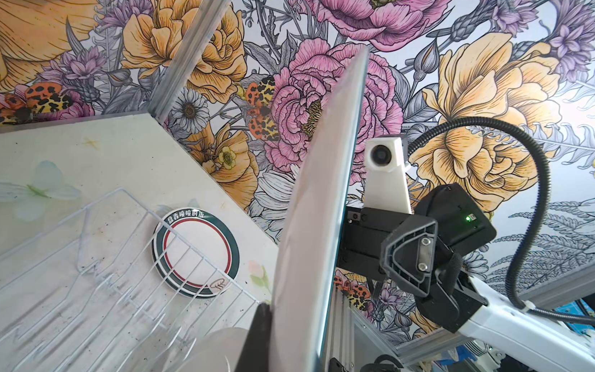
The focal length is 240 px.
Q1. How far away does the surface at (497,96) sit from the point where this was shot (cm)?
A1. 53.1

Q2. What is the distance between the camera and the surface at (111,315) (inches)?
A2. 12.7

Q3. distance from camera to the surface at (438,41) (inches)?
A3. 20.3

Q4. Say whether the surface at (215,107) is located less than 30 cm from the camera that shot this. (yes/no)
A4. No

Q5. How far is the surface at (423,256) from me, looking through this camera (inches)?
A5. 9.0

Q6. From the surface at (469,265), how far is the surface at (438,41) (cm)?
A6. 51.5

